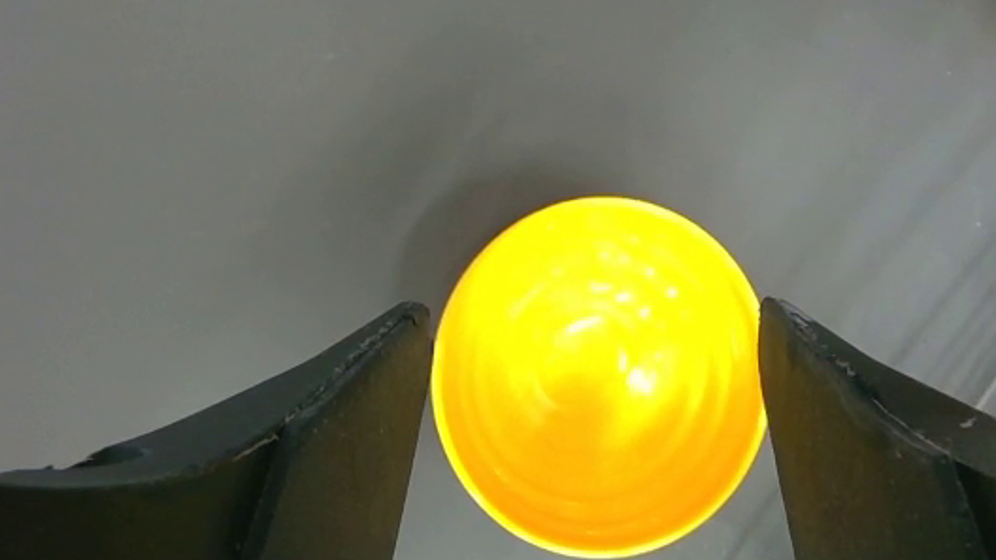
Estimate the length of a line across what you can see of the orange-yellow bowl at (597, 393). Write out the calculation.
Physical size ~ 12.3 cm
Edge pixels: (584, 198), (608, 558)
Size in pixels = sqrt((608 - 584)**2 + (558 - 198)**2) = 361 px
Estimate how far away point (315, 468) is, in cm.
9.1
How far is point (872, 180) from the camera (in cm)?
36.2
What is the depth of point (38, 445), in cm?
25.2
